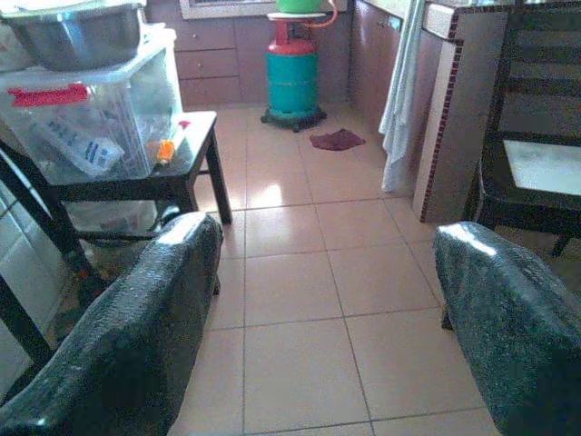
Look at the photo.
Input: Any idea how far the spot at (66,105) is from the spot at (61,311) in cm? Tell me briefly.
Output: Looks like 62.9 centimeters.
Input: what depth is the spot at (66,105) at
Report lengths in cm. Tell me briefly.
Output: 72.3 centimeters from the camera.
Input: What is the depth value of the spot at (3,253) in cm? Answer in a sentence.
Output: The depth is 87.3 centimeters.
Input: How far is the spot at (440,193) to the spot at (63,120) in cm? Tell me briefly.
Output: About 111.4 centimeters, straight-line.
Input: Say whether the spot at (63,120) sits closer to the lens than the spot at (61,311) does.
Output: Yes
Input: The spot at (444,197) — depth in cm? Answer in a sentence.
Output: It's roughly 126.9 centimeters from the lens.
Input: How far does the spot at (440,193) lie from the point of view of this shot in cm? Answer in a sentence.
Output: I'd estimate 126.2 centimeters.
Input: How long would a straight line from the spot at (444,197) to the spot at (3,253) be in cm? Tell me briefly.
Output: roughly 128.8 centimeters
